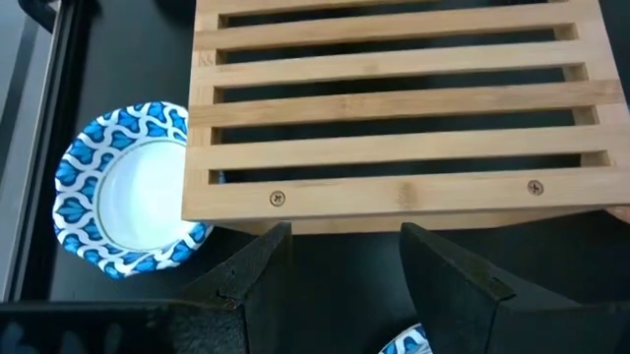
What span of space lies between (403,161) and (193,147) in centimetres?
12.4

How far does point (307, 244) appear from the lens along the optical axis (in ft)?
1.105

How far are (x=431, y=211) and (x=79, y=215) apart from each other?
0.353 metres

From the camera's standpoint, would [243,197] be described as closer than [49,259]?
Yes

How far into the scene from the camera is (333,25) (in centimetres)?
20.3

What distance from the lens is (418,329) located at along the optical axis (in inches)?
10.78

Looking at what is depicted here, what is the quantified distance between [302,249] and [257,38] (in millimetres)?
211

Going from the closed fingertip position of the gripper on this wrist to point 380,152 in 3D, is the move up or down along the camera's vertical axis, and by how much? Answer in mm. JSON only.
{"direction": "up", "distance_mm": 35}

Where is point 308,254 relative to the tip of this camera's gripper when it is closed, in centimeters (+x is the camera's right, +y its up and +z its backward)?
(-2.0, -5.9, -22.5)

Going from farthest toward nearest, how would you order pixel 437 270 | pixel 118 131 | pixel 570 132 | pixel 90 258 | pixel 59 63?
pixel 59 63
pixel 118 131
pixel 90 258
pixel 570 132
pixel 437 270

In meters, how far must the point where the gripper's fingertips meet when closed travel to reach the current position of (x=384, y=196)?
0.072

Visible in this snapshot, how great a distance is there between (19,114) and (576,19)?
1.890 meters

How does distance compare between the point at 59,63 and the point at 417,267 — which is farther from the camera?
the point at 59,63

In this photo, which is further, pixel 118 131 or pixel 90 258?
pixel 118 131

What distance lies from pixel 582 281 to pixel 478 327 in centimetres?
33.6

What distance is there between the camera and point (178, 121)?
34.3 cm

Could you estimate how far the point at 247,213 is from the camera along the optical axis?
0.179 metres

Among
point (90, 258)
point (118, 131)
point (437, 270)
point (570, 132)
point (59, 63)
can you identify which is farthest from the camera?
point (59, 63)

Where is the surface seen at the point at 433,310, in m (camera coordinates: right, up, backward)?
(0.030, -0.034, -0.083)

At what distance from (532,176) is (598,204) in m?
0.036

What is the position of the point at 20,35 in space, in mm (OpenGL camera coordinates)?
(-1386, 673, -1473)

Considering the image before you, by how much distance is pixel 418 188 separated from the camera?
17.5 cm

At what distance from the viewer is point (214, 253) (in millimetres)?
343

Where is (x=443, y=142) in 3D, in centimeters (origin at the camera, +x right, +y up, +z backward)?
(7.1, 2.2, -18.0)

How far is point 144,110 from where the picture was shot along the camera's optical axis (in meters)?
0.343

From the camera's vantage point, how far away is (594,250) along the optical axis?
12.22 inches

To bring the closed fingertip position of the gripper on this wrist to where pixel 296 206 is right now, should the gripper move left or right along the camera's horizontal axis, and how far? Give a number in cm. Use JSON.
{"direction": "left", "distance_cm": 2.2}
